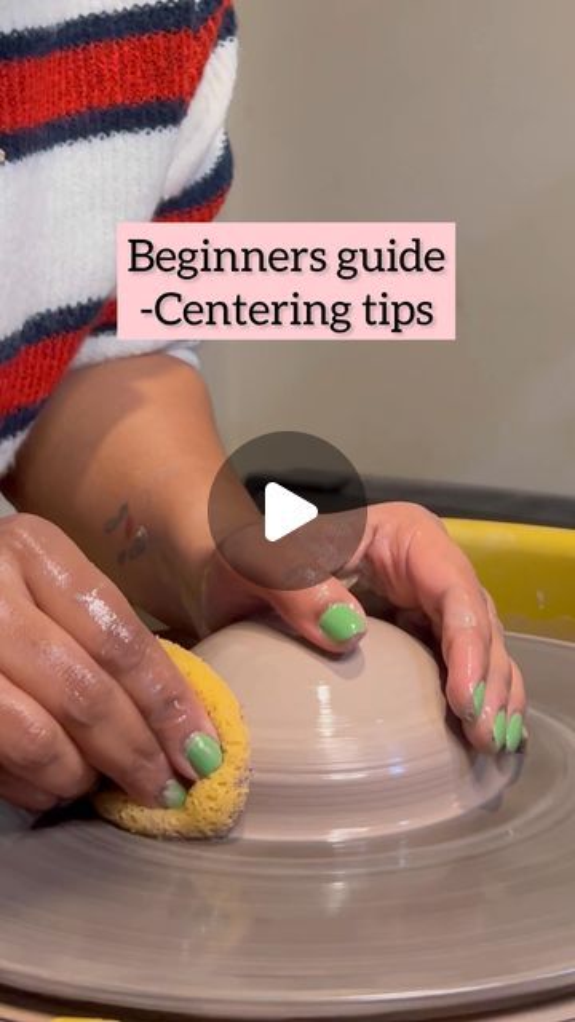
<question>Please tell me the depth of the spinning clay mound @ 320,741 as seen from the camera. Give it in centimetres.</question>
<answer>92.0 cm</answer>
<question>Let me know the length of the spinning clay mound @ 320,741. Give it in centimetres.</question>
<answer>18.4 cm</answer>
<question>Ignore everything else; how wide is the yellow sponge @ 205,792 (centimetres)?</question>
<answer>6.9 cm</answer>
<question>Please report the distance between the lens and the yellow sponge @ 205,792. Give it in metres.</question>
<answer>0.887 m</answer>
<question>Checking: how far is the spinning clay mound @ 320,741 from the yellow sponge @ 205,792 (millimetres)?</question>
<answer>62 mm</answer>
